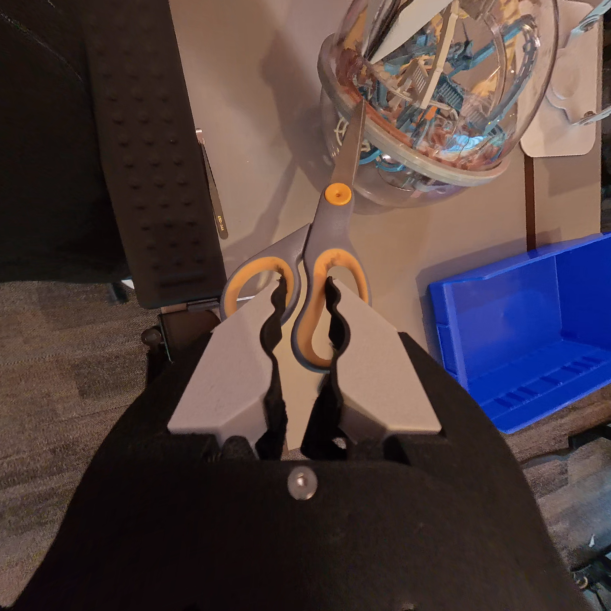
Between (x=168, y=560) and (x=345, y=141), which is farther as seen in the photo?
(x=345, y=141)

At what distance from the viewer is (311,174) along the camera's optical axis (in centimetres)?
33.9

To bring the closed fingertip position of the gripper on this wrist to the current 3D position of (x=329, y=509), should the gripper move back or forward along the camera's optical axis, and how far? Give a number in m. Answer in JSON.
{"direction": "back", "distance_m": 0.106}

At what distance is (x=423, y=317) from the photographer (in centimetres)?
40.5

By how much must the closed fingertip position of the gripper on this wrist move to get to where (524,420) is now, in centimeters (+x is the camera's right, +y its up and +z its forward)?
(29.4, -17.0, 19.2)

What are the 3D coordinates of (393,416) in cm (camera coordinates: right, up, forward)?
(2.2, -2.9, 6.6)

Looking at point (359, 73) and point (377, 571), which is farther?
point (359, 73)

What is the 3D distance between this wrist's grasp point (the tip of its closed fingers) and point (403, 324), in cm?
29.1

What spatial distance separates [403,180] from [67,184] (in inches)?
12.60

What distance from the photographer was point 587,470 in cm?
174.1

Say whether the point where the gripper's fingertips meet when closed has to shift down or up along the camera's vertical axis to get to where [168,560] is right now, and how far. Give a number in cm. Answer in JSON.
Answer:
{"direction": "down", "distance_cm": 5.5}

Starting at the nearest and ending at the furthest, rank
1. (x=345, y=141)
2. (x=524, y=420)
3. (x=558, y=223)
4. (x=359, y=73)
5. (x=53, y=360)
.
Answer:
(x=345, y=141)
(x=359, y=73)
(x=524, y=420)
(x=558, y=223)
(x=53, y=360)

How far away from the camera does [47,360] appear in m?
0.940

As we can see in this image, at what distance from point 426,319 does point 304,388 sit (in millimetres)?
220

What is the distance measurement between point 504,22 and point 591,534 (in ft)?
10.227

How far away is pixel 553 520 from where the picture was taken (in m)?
1.717

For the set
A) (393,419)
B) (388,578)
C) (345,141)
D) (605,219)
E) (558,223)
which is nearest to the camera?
(388,578)

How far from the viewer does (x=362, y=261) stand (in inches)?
14.55

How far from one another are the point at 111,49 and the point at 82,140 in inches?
3.90

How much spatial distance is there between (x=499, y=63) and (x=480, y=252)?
28.4cm

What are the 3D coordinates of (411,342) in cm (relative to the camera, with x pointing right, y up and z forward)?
(3.7, -1.3, 8.9)

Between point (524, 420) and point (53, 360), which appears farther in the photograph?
point (53, 360)

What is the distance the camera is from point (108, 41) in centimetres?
25.5

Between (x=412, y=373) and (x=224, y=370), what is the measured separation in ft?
0.186

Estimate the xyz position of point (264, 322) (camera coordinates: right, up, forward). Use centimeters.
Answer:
(-1.6, -0.6, 9.8)

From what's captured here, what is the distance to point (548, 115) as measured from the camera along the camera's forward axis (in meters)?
0.417

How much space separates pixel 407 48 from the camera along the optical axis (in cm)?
18.5
